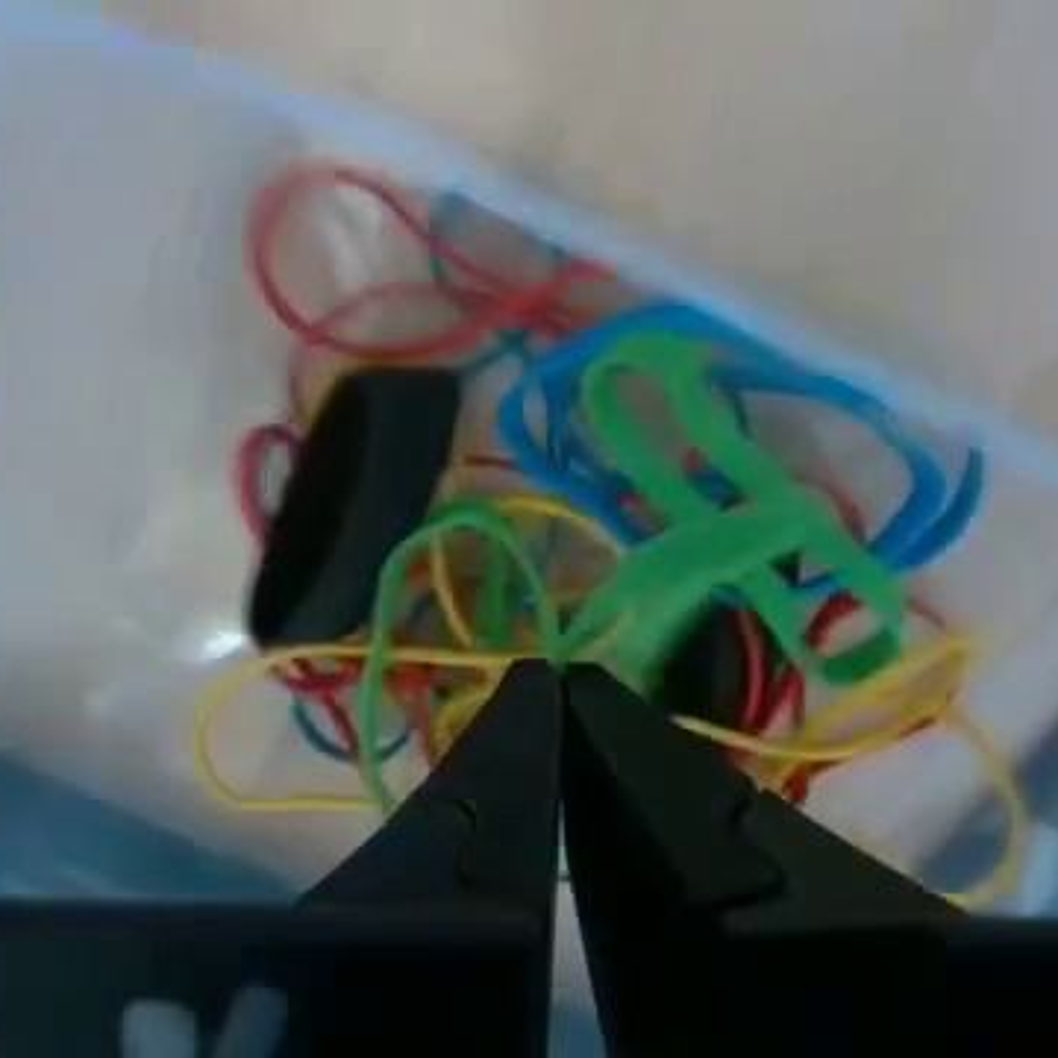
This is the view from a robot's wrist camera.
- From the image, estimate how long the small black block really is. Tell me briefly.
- About 2.2 inches, I think.
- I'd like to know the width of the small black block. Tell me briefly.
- Just about 1.0 inches.
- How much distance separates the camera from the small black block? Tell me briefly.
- 6.5 inches.
